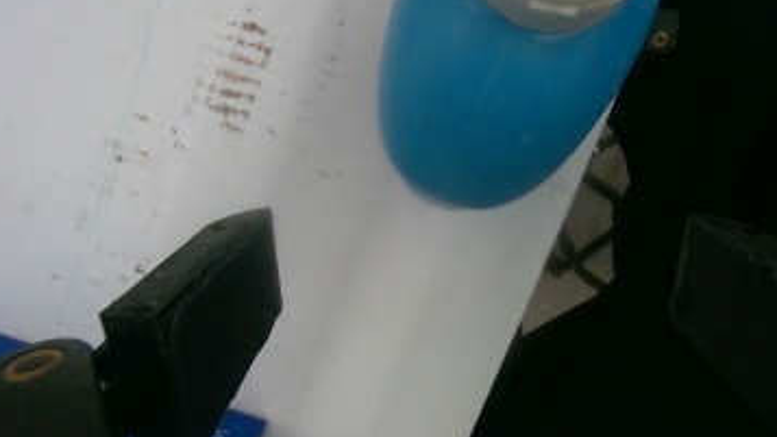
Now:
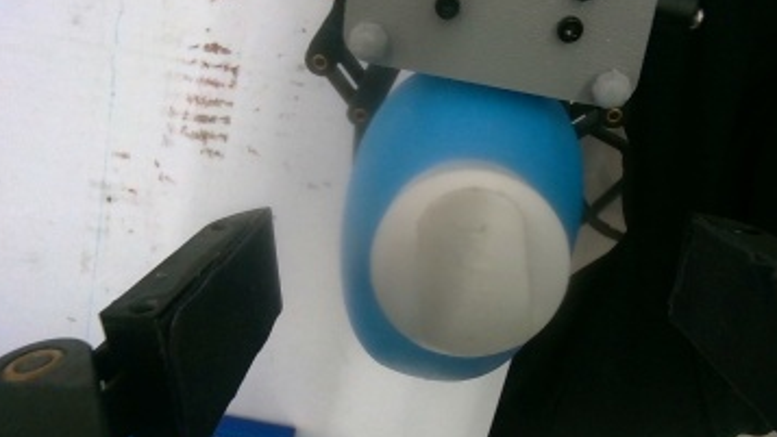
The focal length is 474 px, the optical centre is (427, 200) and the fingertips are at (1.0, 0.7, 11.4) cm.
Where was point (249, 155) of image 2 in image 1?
[267, 135]
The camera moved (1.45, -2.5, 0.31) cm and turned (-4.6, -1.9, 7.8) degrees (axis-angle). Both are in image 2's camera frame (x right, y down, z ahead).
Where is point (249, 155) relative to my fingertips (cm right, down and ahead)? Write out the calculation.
In image 1: (267, 135)
Lens distortion: small
Without the rotation = (267, 135) rotated by (4.6, 1.9, -7.8) degrees = (273, 118)
Parallax in y = 118 - 155 = -37 px
Pixels from centre = 118 - 200 = -82 px
Depth = (focal length * move down - pixels from centre * move ahead) / parallax = (474 * (-2.5) - (-82) * 0.31) / (-37) = (-1185 - (-25.42)) / (-37) = -1159.58 / (-37) = 31.3 cm
Right of the camera = (x - centre x) * depth / focal length = (249 - 427) * 31.3 / 474 = -11.8 cm
Down from the camera = (y - centre y) * depth / focal length = (155 - 200) * 31.3 / 474 = -3.0 cm
From the fingertips = (right, down, depth) - fingertips = (-11.8, -3.0, 31.3) - (1.0, 0.7, 11.4) = (-12.8, -3.7, 19.9) cm
Would closing now pinch that exact spot? no
